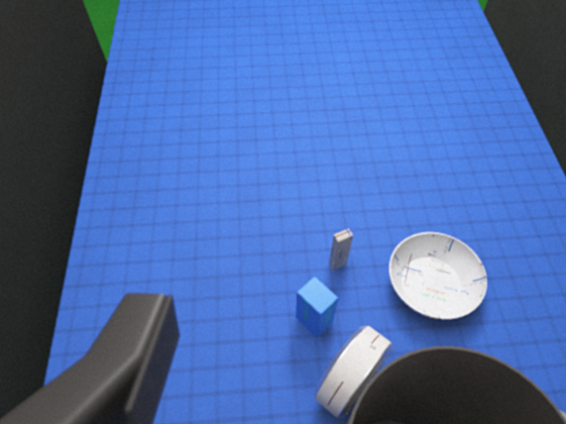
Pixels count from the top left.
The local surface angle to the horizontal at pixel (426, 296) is 0°.
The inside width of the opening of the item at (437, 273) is 103 mm.
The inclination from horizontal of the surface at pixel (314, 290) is 0°.
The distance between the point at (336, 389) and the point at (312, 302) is 85 mm.
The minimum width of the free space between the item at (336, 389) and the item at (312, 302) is 33 mm.
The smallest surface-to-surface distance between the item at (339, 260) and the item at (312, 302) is 48 mm.
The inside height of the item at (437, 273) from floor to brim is 26 mm.
